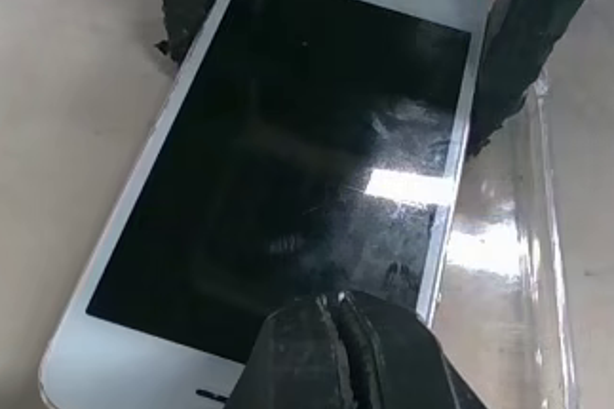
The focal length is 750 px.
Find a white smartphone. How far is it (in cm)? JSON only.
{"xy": [299, 166], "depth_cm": 12.8}
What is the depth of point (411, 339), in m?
0.08
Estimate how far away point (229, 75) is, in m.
0.14
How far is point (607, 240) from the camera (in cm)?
14.5
